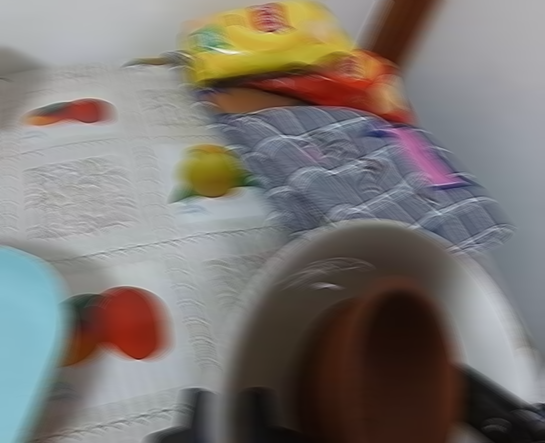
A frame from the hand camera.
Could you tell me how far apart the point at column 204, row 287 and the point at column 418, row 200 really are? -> about 0.236 m
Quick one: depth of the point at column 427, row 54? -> about 0.565 m
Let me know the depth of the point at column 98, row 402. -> about 0.186 m
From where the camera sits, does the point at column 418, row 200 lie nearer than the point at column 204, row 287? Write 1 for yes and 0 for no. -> 0
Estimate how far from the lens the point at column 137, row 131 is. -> about 0.346 m
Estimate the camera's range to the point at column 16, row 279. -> about 0.187 m
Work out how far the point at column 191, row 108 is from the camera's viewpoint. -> about 0.398 m
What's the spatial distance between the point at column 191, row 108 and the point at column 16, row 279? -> about 0.269 m
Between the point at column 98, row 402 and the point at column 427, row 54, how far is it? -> about 0.656 m
